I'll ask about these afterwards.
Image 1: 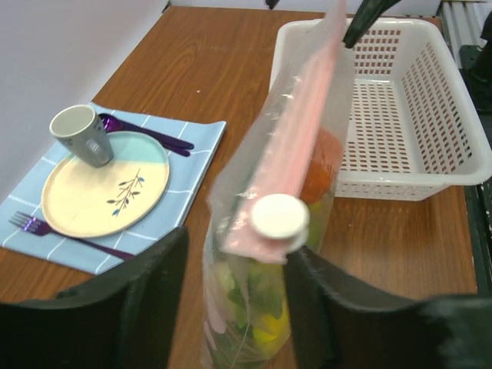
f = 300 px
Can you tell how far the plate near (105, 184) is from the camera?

48.7 cm

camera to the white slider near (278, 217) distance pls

12.1 cm

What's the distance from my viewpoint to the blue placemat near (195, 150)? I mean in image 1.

51.7 cm

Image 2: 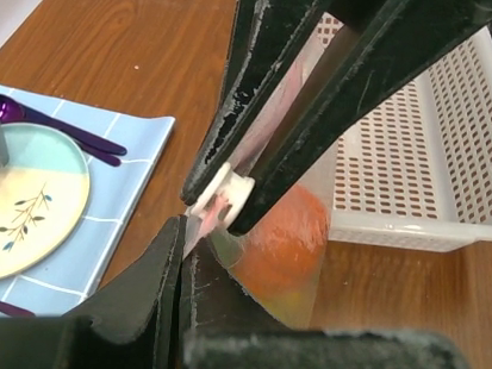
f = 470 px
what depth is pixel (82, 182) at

51.7 cm

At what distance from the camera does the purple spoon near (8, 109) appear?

57.4 cm

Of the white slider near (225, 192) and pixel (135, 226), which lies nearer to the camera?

The white slider near (225, 192)

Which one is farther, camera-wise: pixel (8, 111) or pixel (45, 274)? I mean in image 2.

Pixel (8, 111)

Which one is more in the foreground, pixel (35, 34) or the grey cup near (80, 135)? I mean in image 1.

The grey cup near (80, 135)

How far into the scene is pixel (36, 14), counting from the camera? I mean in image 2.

71.2 cm

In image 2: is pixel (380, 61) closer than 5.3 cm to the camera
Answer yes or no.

No

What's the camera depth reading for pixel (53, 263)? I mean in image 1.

42.4 cm

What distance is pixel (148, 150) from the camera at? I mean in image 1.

52.1 cm

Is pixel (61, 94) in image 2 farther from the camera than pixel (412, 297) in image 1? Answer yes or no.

Yes

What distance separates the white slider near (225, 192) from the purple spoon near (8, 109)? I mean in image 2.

55.1 cm

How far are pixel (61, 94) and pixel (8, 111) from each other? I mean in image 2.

7.3 cm

